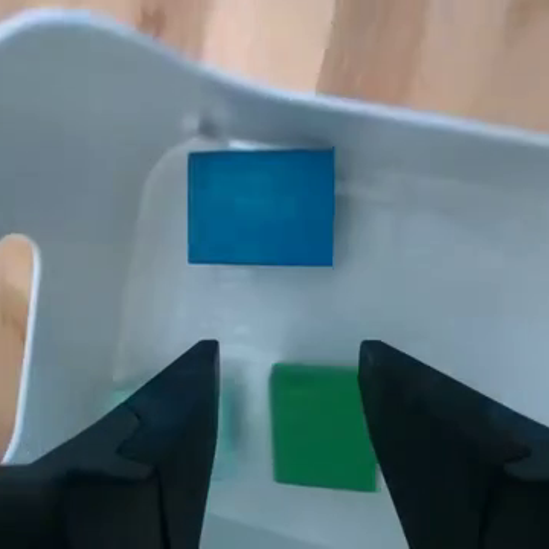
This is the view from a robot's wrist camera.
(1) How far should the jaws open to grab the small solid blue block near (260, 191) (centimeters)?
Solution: Around 3.9 cm across.
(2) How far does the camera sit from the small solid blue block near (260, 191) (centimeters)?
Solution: 13.0 cm.
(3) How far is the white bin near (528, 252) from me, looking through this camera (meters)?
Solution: The camera is 0.142 m from the white bin near (528, 252).
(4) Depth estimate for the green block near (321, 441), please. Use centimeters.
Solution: Looks like 14.4 cm.
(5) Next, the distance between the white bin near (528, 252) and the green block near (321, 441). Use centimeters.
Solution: Close to 8.1 cm.
